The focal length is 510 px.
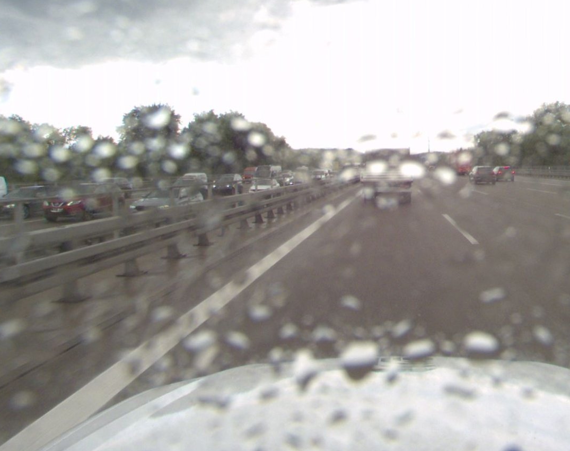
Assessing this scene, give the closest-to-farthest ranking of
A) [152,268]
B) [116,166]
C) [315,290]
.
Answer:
1. [315,290]
2. [152,268]
3. [116,166]

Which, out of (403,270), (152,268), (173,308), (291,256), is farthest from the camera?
(291,256)

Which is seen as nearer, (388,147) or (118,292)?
(118,292)

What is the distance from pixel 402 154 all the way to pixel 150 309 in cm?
1644

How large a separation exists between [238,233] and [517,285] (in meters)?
6.78

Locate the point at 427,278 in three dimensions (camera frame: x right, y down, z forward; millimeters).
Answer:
(1971, 711, 6864)

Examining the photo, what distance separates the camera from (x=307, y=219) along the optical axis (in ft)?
50.2

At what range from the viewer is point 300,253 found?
31.2ft

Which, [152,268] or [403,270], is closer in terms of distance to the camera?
[403,270]

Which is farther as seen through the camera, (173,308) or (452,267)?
(452,267)

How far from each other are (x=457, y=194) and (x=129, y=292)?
2307cm

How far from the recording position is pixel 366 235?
1145 centimetres

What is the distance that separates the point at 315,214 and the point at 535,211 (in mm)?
7296

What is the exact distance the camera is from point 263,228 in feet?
42.3

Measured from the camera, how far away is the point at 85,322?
5.64m

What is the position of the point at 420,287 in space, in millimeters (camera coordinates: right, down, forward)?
(1730, 764, 6356)

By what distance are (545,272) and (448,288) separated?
1.74m

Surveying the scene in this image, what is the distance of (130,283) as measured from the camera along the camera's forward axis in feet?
23.5

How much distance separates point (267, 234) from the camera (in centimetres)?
1177

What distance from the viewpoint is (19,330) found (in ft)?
17.3

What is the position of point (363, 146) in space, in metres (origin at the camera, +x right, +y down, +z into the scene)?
(3.37, -3.22, 21.05)

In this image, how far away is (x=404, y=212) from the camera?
16.8m

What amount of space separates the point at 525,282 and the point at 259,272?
3.75 meters
